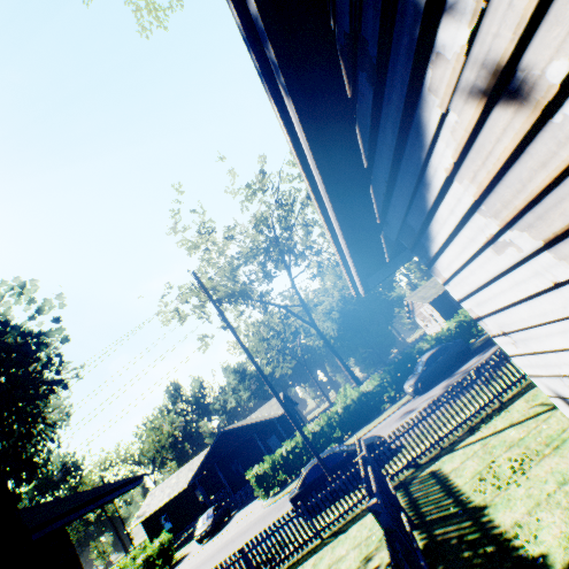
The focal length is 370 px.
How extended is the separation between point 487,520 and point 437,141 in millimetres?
7957

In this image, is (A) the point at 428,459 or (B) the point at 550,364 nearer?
(B) the point at 550,364

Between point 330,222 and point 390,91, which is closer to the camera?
point 390,91

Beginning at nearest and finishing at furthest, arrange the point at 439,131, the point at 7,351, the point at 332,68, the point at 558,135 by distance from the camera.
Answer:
the point at 558,135 → the point at 439,131 → the point at 332,68 → the point at 7,351

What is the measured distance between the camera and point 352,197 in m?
3.89

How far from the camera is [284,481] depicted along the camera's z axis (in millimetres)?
28051

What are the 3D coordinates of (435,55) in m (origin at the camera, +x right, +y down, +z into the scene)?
(0.80, -1.23, 1.97)

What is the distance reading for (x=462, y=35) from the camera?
68.6 inches

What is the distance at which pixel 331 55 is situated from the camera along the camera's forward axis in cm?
271

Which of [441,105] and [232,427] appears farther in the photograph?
[232,427]

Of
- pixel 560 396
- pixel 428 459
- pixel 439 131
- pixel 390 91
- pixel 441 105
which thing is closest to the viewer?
pixel 441 105

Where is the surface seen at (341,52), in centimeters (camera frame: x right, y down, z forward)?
(42, -171, 268)

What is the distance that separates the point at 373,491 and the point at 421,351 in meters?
22.9

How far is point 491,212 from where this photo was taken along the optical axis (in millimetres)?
2459

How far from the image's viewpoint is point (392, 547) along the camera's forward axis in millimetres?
5306

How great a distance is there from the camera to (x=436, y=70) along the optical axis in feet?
6.66

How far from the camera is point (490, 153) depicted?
2.11 meters

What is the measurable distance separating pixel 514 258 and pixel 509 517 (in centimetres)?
678

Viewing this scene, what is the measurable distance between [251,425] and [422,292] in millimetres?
25467

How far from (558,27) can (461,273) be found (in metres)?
2.29

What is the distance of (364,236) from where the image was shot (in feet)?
14.7

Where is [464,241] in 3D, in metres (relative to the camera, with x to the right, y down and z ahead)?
(1.45, -0.35, 3.00)

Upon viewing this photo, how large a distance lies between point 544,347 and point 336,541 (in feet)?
36.9
